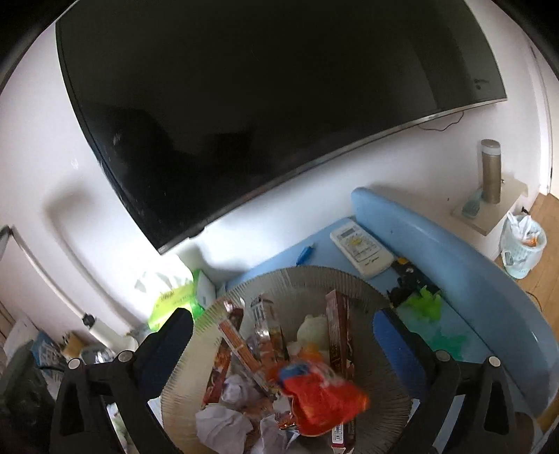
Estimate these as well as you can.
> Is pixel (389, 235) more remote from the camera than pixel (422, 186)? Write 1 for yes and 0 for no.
0
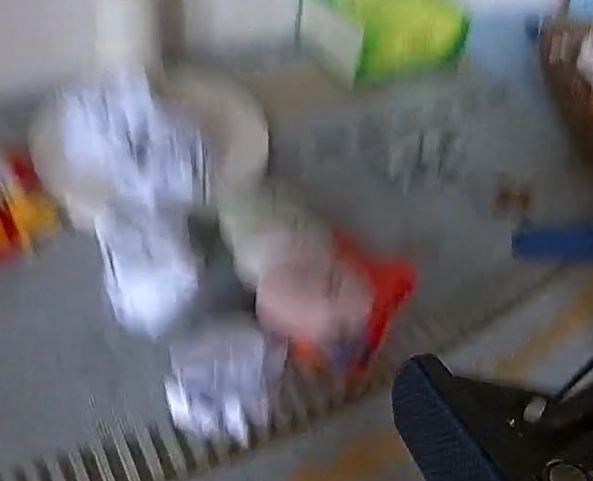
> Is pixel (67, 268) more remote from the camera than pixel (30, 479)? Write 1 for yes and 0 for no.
1
